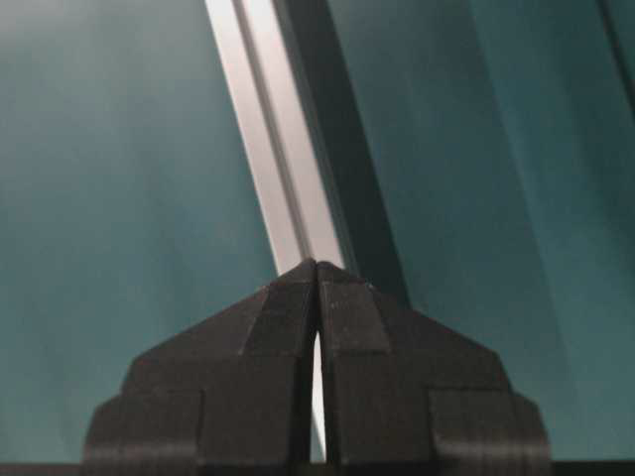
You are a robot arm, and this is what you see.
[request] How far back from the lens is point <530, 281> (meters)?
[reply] 0.311 meters
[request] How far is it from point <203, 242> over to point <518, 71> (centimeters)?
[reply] 18.0 centimeters
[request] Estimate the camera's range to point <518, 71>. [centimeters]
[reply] 31.1 centimeters
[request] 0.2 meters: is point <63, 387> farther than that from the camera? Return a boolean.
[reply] true
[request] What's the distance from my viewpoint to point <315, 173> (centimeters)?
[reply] 26.5 centimeters
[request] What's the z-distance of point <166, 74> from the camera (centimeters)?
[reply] 34.4 centimeters
